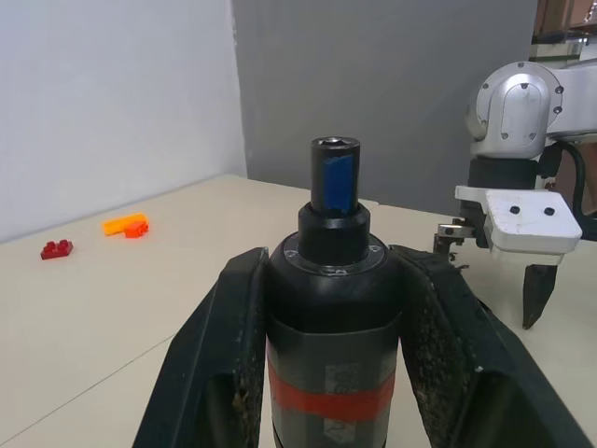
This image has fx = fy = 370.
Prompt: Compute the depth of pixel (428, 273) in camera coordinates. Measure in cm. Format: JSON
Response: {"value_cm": 7.4}

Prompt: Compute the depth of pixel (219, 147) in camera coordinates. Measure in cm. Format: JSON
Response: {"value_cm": 84.7}

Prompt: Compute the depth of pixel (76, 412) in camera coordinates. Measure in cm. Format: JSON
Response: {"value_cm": 25.7}

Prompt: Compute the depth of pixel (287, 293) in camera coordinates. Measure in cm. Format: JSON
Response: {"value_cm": 8.0}

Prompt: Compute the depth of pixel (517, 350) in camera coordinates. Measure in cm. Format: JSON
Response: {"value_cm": 6.1}

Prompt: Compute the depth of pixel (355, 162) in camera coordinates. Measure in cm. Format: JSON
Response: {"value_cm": 7.6}

